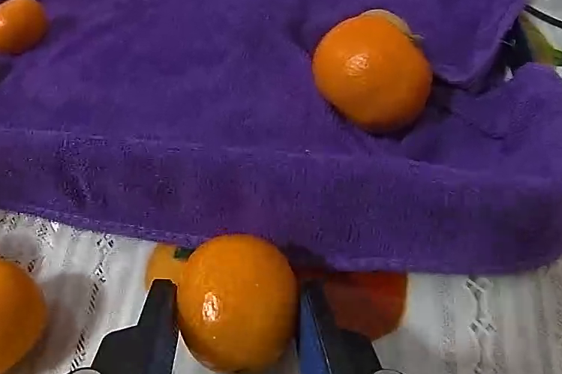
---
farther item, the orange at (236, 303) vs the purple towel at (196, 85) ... purple towel
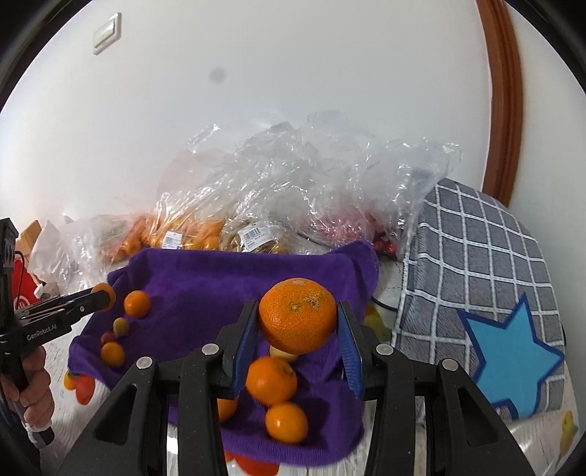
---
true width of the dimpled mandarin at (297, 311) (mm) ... 39
